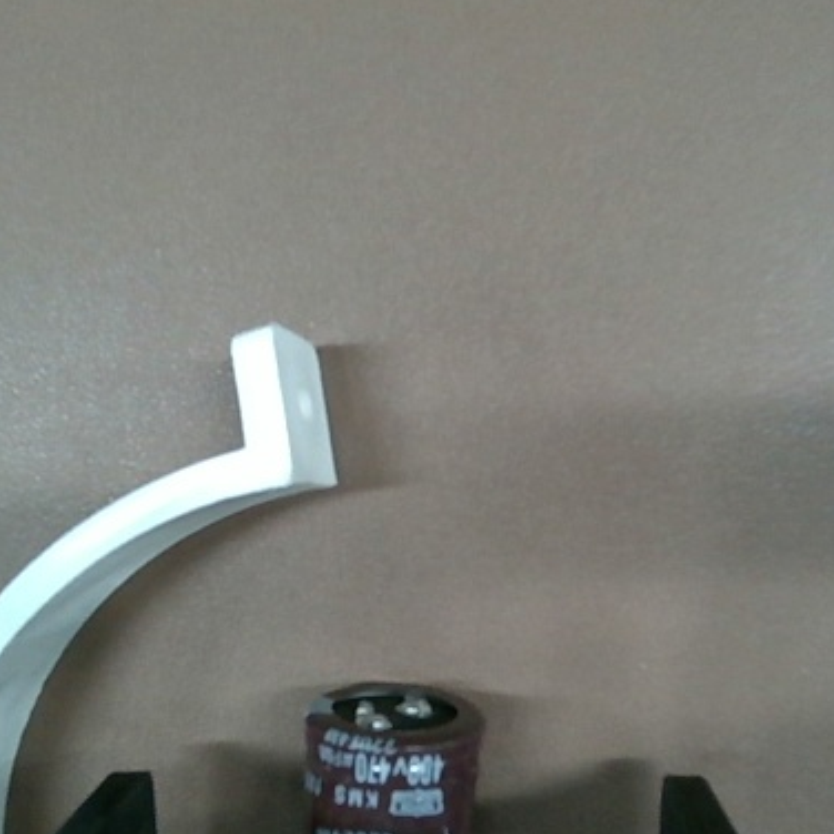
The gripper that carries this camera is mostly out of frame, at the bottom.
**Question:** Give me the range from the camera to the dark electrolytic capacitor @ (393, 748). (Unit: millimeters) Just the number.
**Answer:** 129

